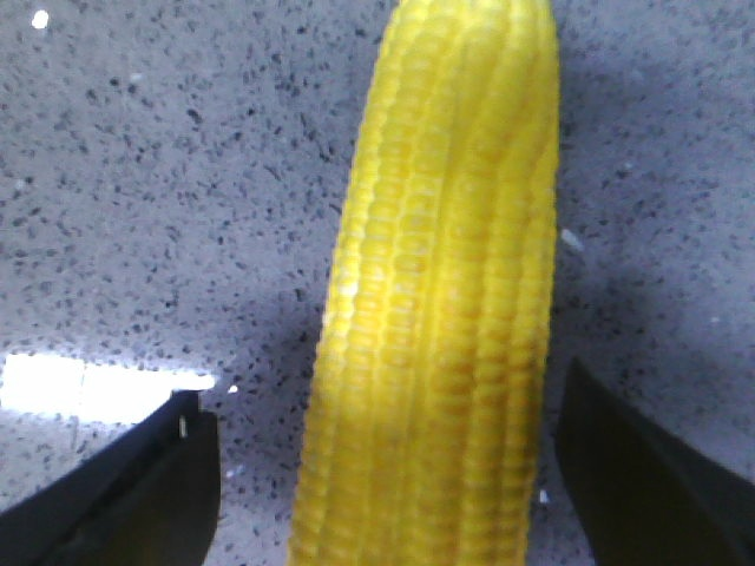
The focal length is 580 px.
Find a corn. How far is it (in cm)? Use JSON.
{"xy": [420, 448], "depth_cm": 11.1}
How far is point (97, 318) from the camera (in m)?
0.152
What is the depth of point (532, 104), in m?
0.122
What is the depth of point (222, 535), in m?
0.153
